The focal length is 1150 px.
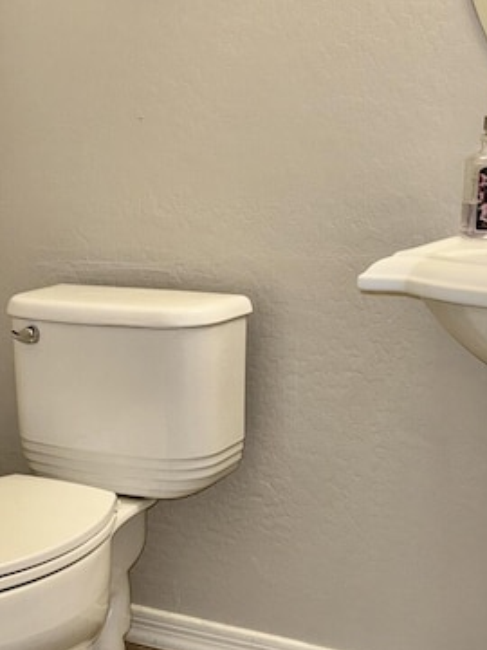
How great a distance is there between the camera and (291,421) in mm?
2094

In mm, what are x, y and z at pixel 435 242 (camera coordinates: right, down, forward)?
(298, -128, 1776)

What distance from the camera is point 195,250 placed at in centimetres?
214

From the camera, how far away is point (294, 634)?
2.16 metres

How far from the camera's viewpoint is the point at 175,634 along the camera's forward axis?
7.47ft

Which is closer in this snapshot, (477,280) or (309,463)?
(477,280)

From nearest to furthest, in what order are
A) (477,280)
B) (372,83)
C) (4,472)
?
(477,280) < (372,83) < (4,472)

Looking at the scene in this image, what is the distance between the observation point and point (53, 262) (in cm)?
232

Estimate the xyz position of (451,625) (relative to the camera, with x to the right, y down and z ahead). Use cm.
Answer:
(35, 50, 200)

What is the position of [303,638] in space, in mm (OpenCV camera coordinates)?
(111, 564, 2152)

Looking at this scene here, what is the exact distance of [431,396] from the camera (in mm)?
1953

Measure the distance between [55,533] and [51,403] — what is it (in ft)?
1.22

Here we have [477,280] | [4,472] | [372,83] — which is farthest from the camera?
[4,472]

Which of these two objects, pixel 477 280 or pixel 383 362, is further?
pixel 383 362

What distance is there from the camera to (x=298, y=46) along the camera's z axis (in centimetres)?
198

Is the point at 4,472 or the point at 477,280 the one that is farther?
the point at 4,472

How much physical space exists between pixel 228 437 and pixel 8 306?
0.51m

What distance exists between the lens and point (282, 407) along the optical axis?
2098 mm

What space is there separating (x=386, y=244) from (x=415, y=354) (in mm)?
192

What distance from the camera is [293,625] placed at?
2.16m

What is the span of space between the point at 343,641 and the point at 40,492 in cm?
62

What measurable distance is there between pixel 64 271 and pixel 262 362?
1.55 ft

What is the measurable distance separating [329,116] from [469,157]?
293 millimetres
